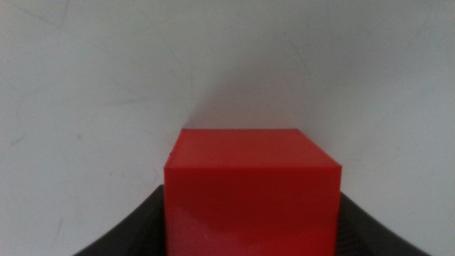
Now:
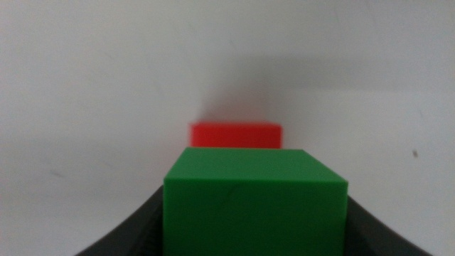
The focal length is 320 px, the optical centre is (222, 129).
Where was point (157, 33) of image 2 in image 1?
out of view
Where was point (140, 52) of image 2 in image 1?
out of view
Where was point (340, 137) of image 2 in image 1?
out of view
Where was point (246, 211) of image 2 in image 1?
moved
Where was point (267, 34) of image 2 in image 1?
out of view
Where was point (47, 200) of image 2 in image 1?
out of view
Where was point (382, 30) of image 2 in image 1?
out of view
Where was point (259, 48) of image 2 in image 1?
out of view
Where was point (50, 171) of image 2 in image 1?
out of view
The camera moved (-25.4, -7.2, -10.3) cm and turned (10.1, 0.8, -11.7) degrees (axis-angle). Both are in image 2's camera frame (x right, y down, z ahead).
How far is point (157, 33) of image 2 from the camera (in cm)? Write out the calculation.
Match in image 1: out of view, so can't triangulate
Depth ≈ 21.5 cm
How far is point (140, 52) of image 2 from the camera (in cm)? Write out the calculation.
Match in image 1: out of view, so can't triangulate
Depth ≈ 21.4 cm
